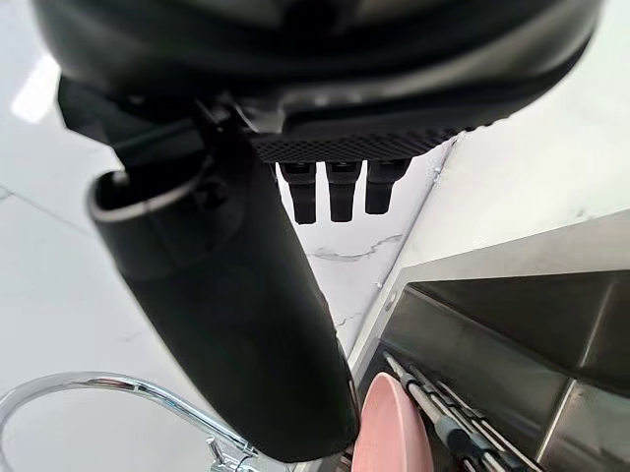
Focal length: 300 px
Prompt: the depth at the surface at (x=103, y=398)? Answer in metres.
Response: 0.476 metres

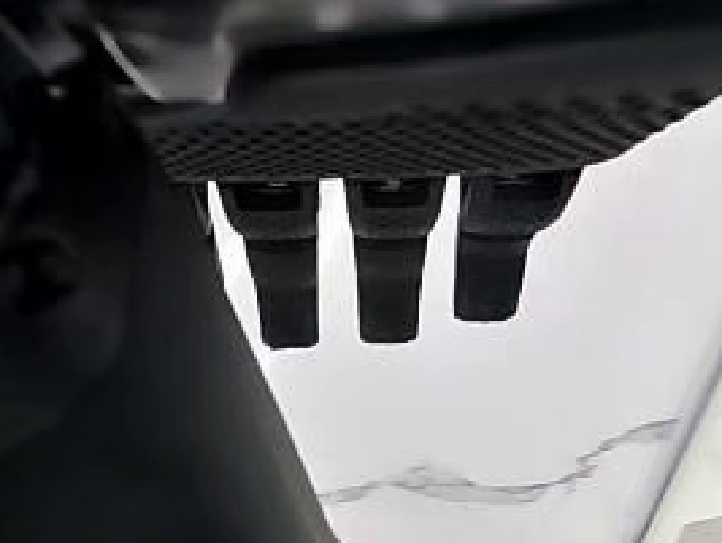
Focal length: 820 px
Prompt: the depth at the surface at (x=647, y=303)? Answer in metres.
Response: 0.471 metres

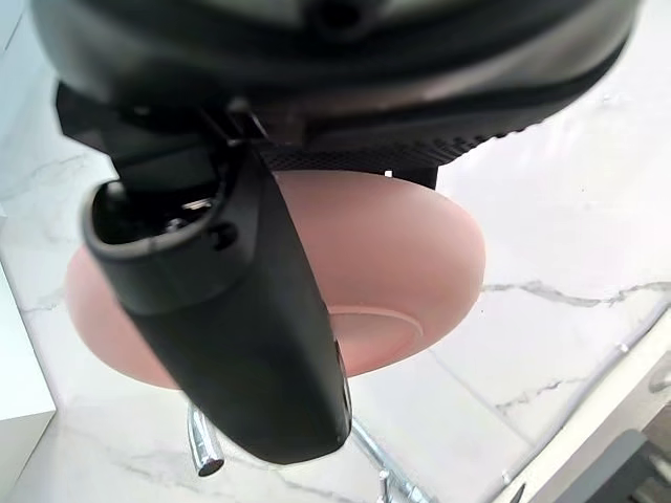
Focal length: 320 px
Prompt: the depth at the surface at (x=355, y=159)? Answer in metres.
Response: 0.084 metres

